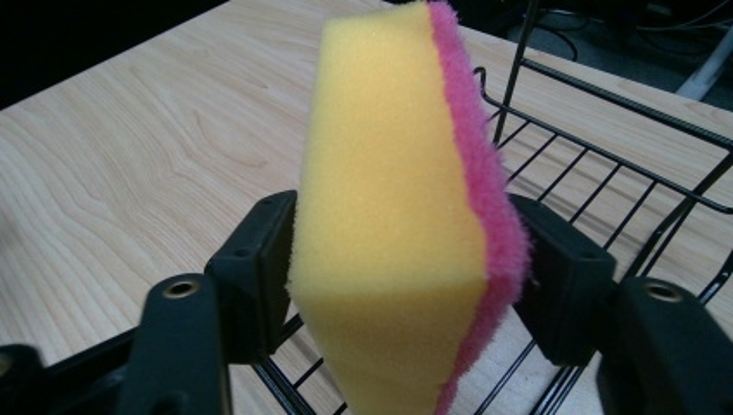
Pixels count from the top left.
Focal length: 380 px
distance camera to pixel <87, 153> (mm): 289
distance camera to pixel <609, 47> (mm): 1438
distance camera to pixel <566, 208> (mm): 220
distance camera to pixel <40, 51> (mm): 505
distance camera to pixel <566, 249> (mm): 74
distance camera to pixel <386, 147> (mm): 55
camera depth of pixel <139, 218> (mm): 244
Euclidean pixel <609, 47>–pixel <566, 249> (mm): 1749
